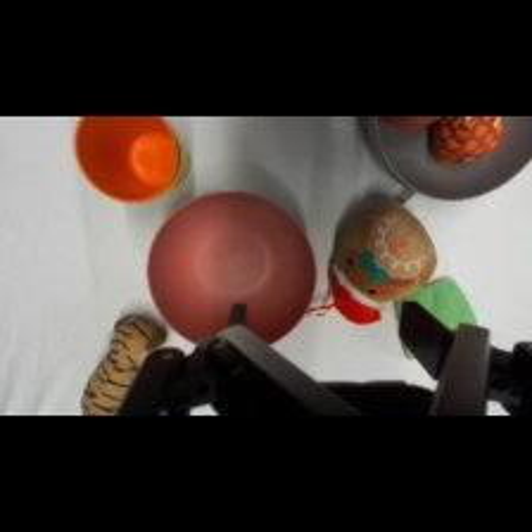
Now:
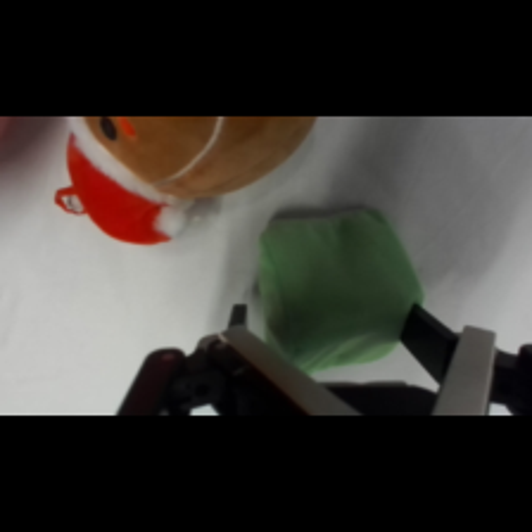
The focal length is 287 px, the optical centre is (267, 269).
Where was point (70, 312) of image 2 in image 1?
[308, 358]
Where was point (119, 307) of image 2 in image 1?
[332, 349]
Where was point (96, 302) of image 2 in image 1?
[321, 350]
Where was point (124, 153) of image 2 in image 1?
[376, 297]
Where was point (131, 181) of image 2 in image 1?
[374, 304]
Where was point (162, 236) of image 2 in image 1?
[380, 317]
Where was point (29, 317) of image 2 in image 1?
hidden
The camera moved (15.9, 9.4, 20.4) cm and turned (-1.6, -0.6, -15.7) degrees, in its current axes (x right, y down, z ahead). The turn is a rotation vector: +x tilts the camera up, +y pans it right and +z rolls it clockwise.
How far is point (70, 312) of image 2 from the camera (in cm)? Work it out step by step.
In image 1: (308, 358)
Lens distortion: small
Corrected for the turn = (308, 358) rotated by (1.6, 0.6, 15.7) degrees = (286, 358)
Disparity in x = 286 - 70 = 216 px
Pixels from centre = 286 - 267 = 19 px
Depth = (focal length * move right - pixels from centre * move ahead) / disparity = (287 * 15.9 - 19 * 20.4) / 216 = (4563.3 - 387.6) / 216 = 4175.7 / 216 = 19.3 cm
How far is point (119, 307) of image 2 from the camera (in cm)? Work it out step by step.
In image 1: (332, 349)
Lens distortion: small
Corrected for the turn = (332, 349) rotated by (1.6, 0.6, 15.7) degrees = (312, 356)
Disparity in x = 312 - 119 = 193 px
Pixels from centre = 312 - 267 = 45 px
Depth = (focal length * move right - pixels from centre * move ahead) / disparity = (287 * 15.9 - 45 * 20.4) / 193 = (4563.3 - 918) / 193 = 3645.3 / 193 = 18.9 cm
